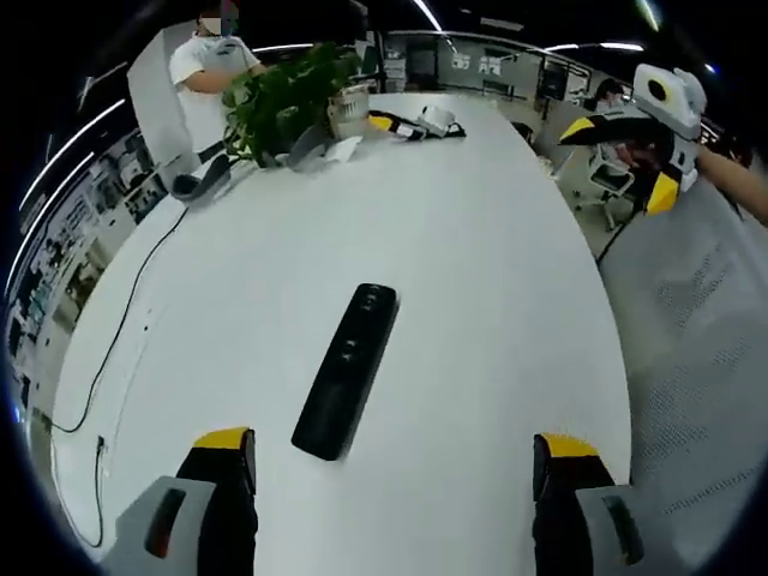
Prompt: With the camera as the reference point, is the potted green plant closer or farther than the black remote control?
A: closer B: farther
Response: B

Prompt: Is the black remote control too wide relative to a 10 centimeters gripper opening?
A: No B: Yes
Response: A

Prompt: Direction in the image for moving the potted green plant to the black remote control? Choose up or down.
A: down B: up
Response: A

